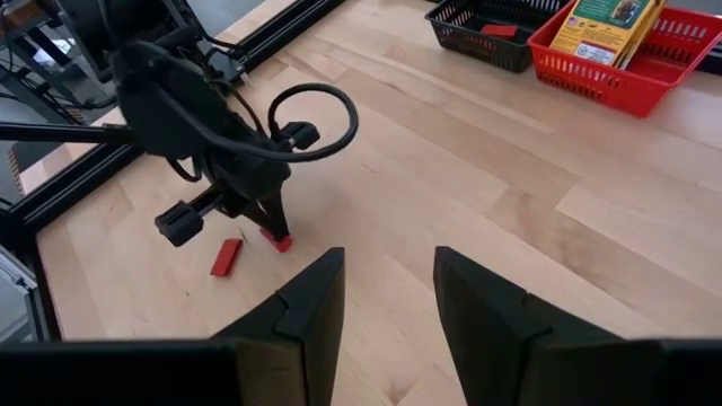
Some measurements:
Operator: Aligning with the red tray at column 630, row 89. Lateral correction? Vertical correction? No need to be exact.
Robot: You'd go 27 cm right and 3 cm up.
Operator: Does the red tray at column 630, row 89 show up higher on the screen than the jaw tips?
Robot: Yes.
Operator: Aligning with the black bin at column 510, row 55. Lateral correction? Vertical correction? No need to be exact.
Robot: You'd go 18 cm right and 6 cm up.
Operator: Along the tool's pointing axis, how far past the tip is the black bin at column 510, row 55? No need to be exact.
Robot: About 39 cm.
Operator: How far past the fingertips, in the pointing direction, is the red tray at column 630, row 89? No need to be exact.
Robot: 29 cm.
